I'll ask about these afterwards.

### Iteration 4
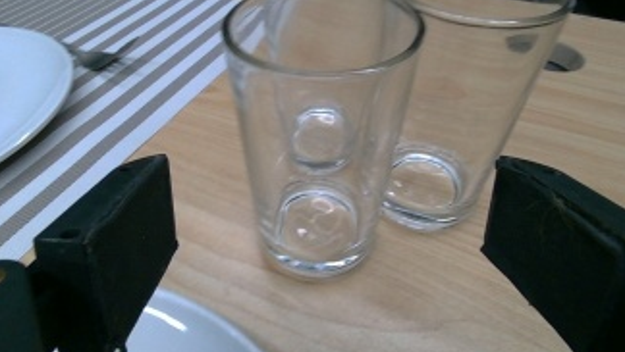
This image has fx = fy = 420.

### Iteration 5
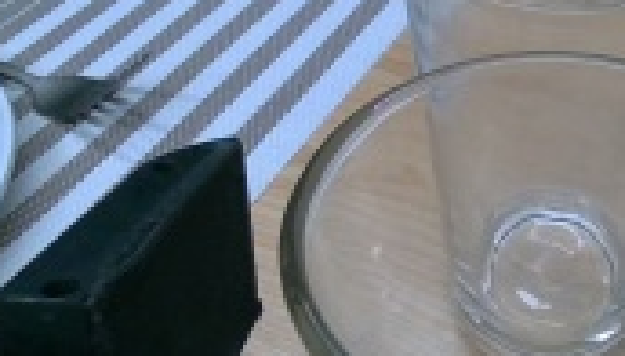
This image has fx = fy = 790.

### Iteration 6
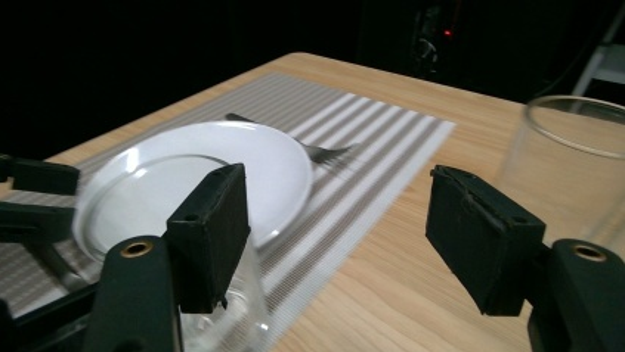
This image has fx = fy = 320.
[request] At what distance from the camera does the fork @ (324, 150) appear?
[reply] 0.342 metres
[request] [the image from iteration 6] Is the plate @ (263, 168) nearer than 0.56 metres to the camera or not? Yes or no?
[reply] yes
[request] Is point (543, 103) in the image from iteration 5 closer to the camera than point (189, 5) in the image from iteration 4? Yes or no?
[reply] yes
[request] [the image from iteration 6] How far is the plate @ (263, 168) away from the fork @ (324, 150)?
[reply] 0.070 metres
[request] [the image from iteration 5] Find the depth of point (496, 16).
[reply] 0.125 metres
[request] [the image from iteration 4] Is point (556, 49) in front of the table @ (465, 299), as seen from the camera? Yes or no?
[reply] no
